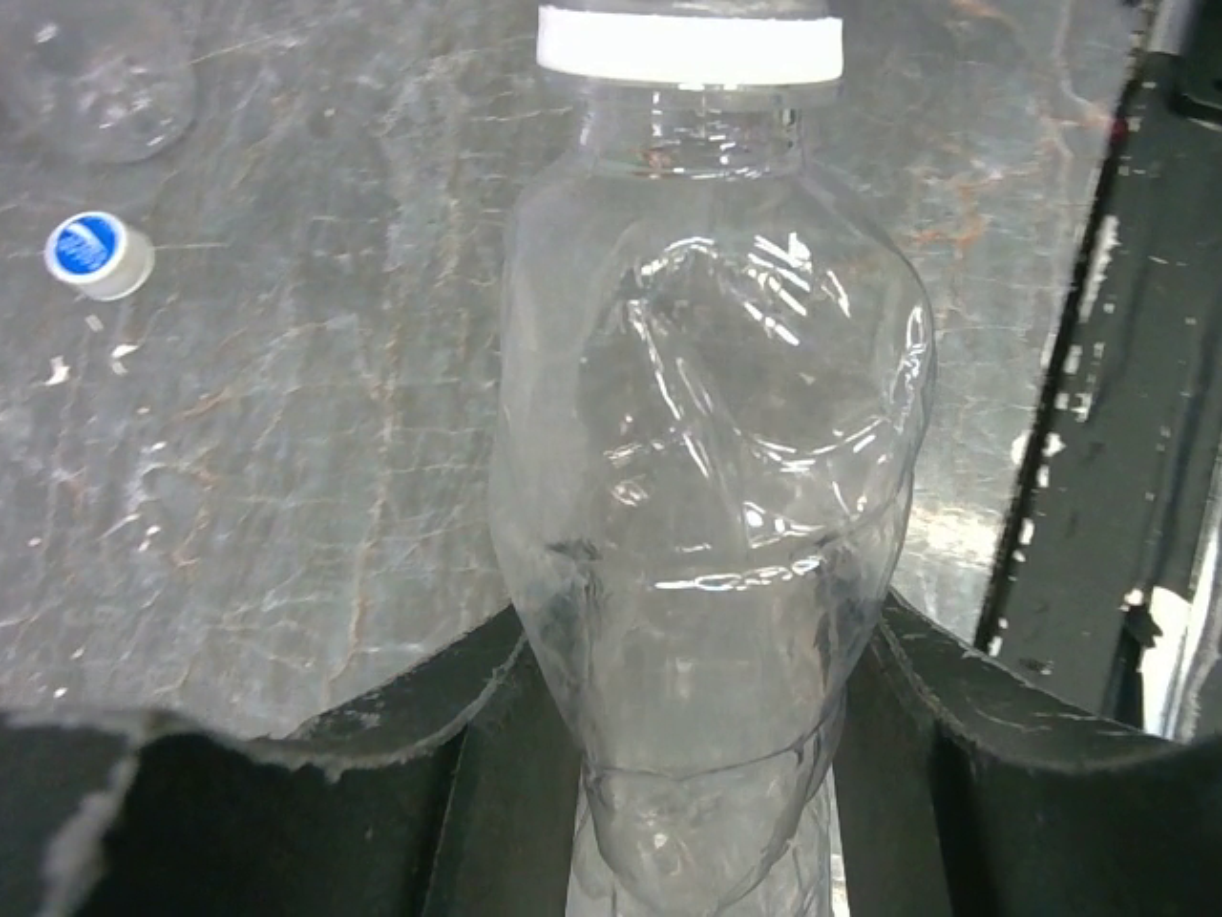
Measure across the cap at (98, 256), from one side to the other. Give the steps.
Physical size ≈ 3.0 cm
Edge pixels: (79, 291), (119, 220)
Size in pixels = √((119 - 79)² + (291 - 220)²) = 81 px
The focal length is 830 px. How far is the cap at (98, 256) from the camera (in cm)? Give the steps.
Distance = focal length × physical size / size in pixels = 830 × 3.0 / 81 = 30.7 cm
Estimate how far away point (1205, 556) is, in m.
0.280
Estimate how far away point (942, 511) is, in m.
0.289
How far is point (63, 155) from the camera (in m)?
0.330
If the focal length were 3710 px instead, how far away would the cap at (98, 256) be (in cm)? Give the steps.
Distance = focal length × physical size / size in pixels = 3710 × 3.0 / 81 = 137.4 cm
